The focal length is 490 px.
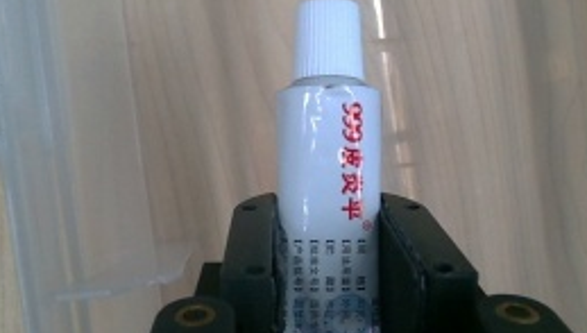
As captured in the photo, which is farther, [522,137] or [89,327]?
[522,137]

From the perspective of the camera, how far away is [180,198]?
0.580 ft

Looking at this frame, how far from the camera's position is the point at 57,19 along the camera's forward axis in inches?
6.87

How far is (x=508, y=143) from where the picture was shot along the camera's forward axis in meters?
0.20

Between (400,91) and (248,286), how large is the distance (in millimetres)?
135

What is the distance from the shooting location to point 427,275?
72 millimetres

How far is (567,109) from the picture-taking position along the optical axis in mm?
199

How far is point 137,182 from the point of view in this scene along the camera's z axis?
17.5 cm

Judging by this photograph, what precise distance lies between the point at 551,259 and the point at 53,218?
0.622ft

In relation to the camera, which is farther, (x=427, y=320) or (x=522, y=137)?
(x=522, y=137)

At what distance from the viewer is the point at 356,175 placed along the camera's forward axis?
0.09m

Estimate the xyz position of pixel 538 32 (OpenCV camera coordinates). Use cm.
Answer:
(9.6, -5.2, 19.9)

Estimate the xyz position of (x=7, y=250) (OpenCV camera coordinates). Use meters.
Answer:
(-0.099, 0.029, 0.167)

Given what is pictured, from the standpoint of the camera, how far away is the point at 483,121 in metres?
0.19

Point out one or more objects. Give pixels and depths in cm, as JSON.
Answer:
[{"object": "white tube", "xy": [332, 223], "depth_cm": 9.0}]

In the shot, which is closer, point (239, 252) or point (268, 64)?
point (239, 252)

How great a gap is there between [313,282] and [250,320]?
20mm

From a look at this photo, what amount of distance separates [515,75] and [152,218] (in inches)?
5.86
